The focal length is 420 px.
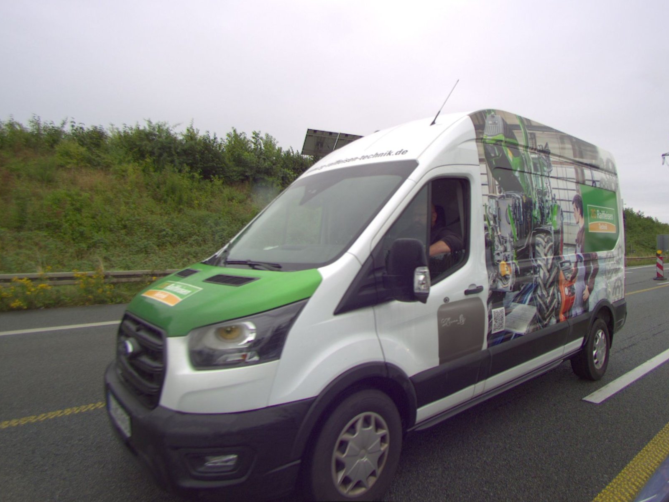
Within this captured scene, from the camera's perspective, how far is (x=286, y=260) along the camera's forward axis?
9.27ft

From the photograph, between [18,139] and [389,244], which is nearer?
[389,244]

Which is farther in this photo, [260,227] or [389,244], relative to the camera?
[260,227]

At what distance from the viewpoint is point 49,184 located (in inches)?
683

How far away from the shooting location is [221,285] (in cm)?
255

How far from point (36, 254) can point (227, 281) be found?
13.8 metres

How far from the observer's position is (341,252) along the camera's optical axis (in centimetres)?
257

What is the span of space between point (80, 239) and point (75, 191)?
1917mm

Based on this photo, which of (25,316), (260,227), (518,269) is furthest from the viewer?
(25,316)

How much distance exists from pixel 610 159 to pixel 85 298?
1124 centimetres

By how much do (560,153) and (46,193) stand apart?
60.4ft

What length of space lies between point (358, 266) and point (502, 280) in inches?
55.8

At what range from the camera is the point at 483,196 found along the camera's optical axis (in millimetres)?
3159

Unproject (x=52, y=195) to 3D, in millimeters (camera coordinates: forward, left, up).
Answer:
(15303, 10050, 1934)

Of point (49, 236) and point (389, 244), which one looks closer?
point (389, 244)

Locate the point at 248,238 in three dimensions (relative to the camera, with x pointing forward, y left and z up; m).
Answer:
(3.87, 0.79, 0.11)

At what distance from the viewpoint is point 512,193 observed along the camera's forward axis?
3.36m

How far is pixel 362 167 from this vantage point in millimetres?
3287

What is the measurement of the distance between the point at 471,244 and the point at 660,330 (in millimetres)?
6599

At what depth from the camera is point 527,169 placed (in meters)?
3.53

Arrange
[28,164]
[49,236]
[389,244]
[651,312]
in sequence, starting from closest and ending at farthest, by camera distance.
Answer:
1. [389,244]
2. [651,312]
3. [49,236]
4. [28,164]

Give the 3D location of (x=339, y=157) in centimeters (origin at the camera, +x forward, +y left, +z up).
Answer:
(405, -6, 88)

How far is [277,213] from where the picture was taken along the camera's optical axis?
3918mm
